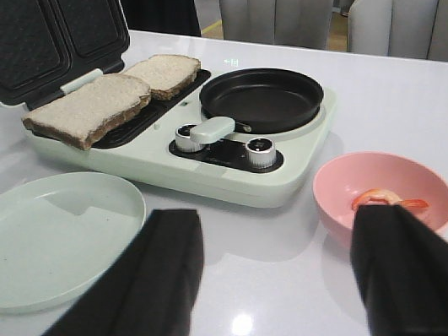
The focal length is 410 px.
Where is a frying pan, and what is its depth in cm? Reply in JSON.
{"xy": [267, 100], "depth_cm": 58.3}
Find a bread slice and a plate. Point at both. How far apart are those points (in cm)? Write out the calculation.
Bread slice: pixel (78, 118), depth ≈ 48.9 cm
Plate: pixel (68, 224), depth ≈ 44.1 cm
Difference in the image plane ≈ 11.2 cm
Depth difference = 48.9 - 44.1 = 4.8 cm
Total distance = √(difference in the image plane² + depth difference²) = √(11.2² + 4.8²) = 12.2 cm
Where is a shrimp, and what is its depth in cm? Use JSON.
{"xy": [375, 196], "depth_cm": 45.2}
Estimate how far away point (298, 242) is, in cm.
42.3
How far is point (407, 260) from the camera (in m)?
0.088
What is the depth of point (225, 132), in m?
0.439
